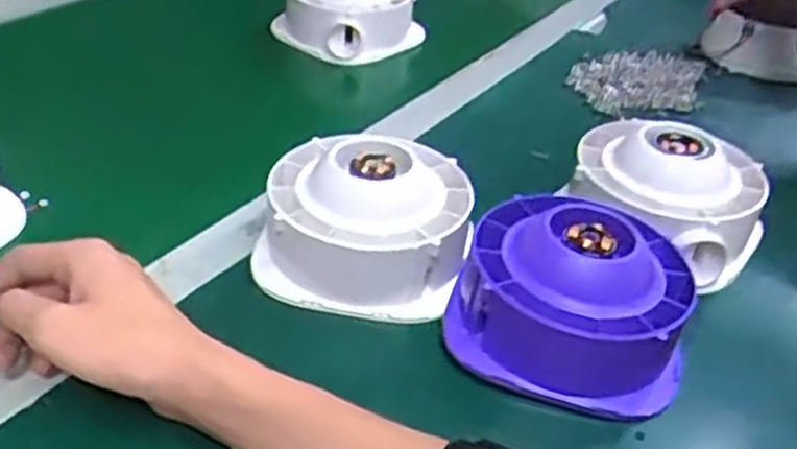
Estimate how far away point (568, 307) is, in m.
0.45
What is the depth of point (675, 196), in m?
0.55
